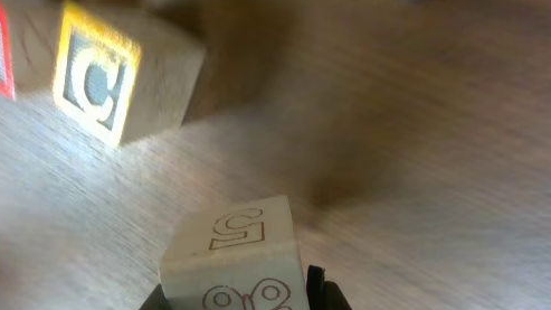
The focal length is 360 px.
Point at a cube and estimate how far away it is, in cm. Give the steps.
Location: (230, 264)
Edge pixels: (169, 301), (302, 276)
Size in the image = √((302 − 169)² + (301 − 276)²) = 135 px
Real size ≈ 2.7 cm
Depth = focal length × real size / size in the image = 360 × 2.7 / 135 = 7.2 cm
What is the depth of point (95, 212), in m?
0.16
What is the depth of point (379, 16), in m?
0.09
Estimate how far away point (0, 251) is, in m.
0.22
